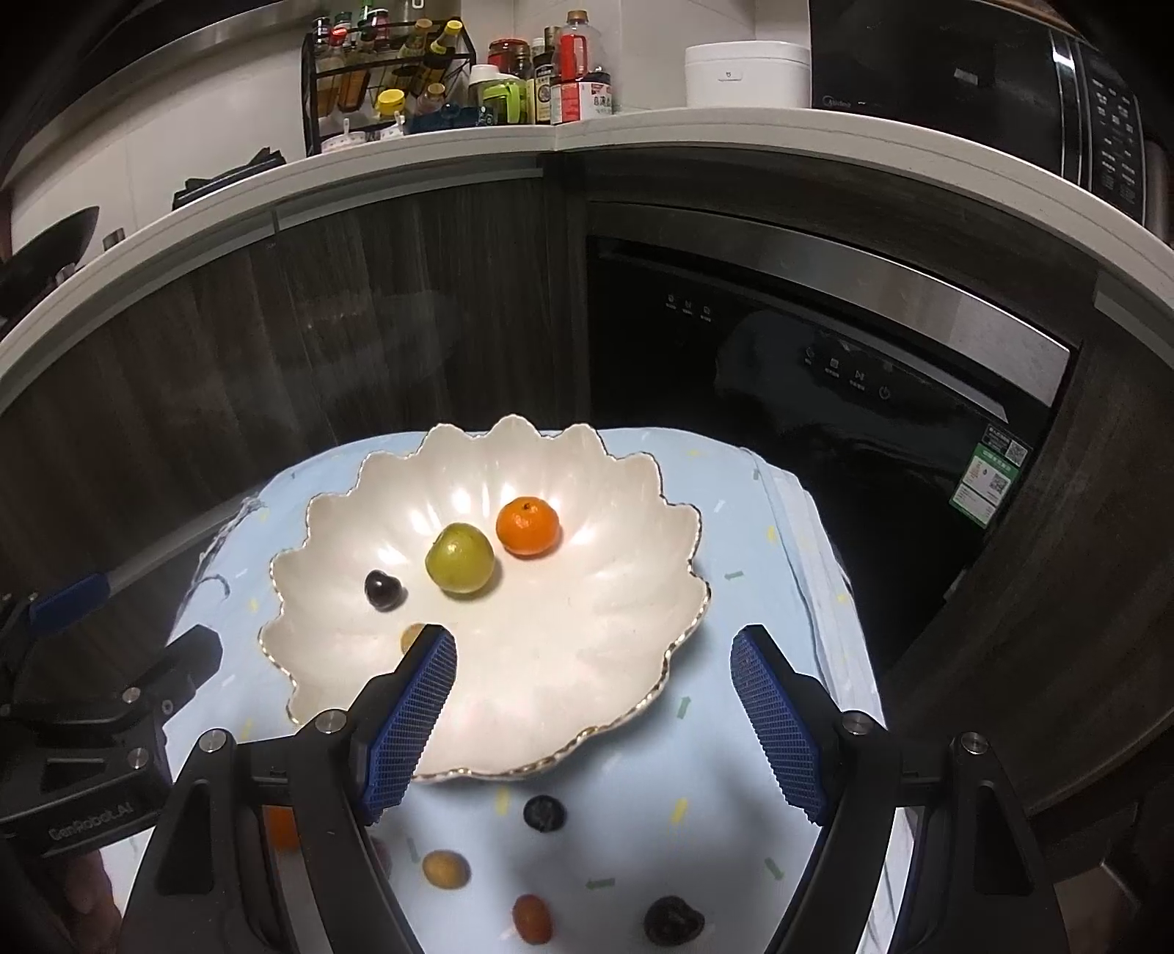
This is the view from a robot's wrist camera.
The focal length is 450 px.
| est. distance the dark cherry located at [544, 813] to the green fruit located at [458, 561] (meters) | 0.166 |
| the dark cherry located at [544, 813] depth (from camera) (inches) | 7.7 |
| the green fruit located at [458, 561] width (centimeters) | 4.4 |
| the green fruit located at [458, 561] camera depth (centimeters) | 28.7 |
